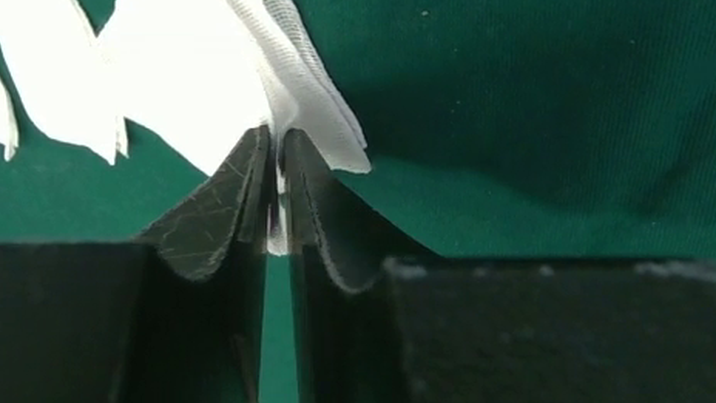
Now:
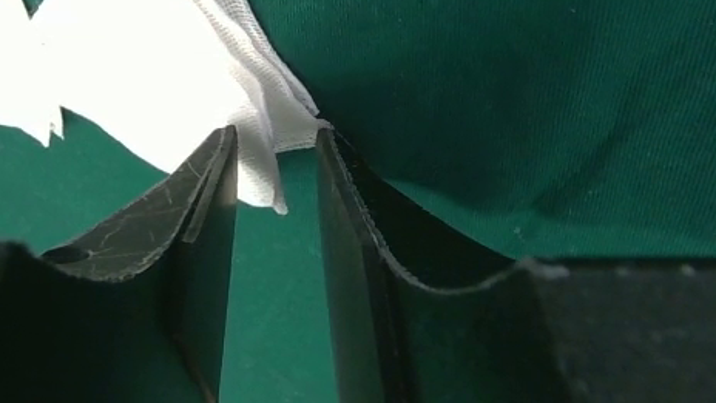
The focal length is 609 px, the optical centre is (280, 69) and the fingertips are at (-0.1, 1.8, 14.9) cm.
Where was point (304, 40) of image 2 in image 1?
[360, 68]
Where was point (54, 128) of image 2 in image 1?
[120, 148]
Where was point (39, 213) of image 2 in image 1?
[102, 226]
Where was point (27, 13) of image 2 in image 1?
[95, 38]
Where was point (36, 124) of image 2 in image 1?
[102, 143]
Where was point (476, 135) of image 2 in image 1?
[533, 162]
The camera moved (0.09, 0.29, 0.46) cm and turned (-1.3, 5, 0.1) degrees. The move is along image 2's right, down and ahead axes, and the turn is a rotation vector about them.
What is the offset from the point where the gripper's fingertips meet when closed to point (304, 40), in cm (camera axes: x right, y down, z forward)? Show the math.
Same point in image 1: (360, 68)
Lens distortion: small
With the camera's turn undone = (360, 68) rotated by (1.3, -5, -0.1) degrees = (306, 54)
Disparity in y = 54 - 40 = 14 px
Pixels from centre = 54 - 69 = -15 px
Depth = (focal length * move down - pixels from centre * move ahead) / disparity = (609 * 0.29 - (-15) * 0.46) / 14 = (176.61 - (-6.9)) / 14 = 183.51 / 14 = 13.1 cm
Right of the camera = (x - centre x) * depth / focal length = (304 - 280) * 13.1 / 609 = 0.5 cm
Down from the camera = (y - centre y) * depth / focal length = (40 - 69) * 13.1 / 609 = -0.6 cm
Offset = (right, down, depth) - fingertips = (0.5, -0.6, 13.1) - (-0.1, 1.8, 14.9) = (0.6, -2.4, -1.8) cm
Between the fingers? no
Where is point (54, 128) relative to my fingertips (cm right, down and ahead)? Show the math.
Same point in image 1: (120, 148)
Lens distortion: small
With the camera's turn undone = (120, 148) rotated by (1.3, -5, -0.1) degrees = (62, 136)
Disparity in x = 62 - 54 = 8 px, too small to triangulate
Depth by eye ~ 19.1 cm
Right of the camera = (x - centre x) * depth / focal length = (54 - 280) * 19.1 / 609 = -7.1 cm
Down from the camera = (y - centre y) * depth / focal length = (128 - 69) * 19.1 / 609 = 1.9 cm
Offset = (right, down, depth) - fingertips = (-7.1, 1.9, 19.1) - (-0.1, 1.8, 14.9) = (-7.0, 0.1, 4.2) cm
Between the fingers? no
